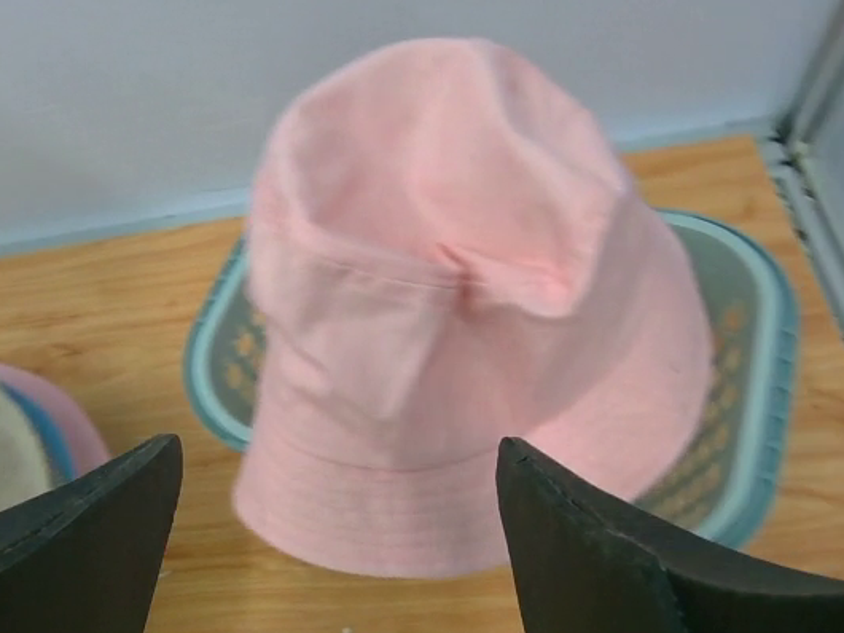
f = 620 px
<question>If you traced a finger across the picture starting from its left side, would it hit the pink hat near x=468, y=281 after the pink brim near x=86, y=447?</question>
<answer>Yes</answer>
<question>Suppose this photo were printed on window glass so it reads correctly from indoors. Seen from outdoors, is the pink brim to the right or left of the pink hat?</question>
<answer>Right</answer>
